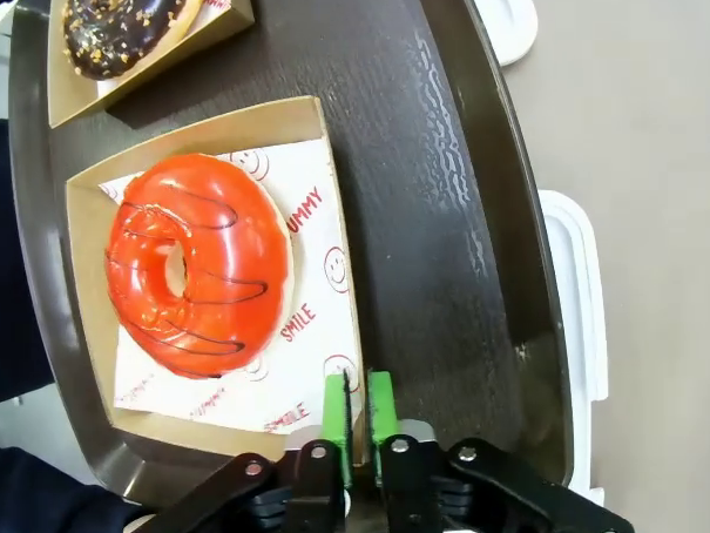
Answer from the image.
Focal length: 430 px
Tell me which of the spot at pixel (55, 289) and the red-glazed donut located at (196, 265) sits nearer to the lens.
Answer:
The red-glazed donut located at (196, 265)
Which sits further from the lens, the spot at pixel (612, 349) or the spot at pixel (275, 268)?
Answer:
The spot at pixel (612, 349)
Need to know the nearer one: the dark serving tray located at (443, 218) or the spot at pixel (94, 292).
Answer:
The dark serving tray located at (443, 218)
What is the distance between the camera and the spot at pixel (53, 512)? In inches, please. Roughly is fine.
Answer:
7 inches
is the spot at pixel (493, 201) closer than 5 inches to the camera
(yes/no)
Answer:
No
Find the distance between the red-glazed donut located at (196, 265) and the dark serving tray located at (443, 218). In inches, please. Roughly is fine.
Answer:
4 inches
Estimate depth: the spot at pixel (36, 45). In inches, please. Roughly is fine.
Answer:
8 inches
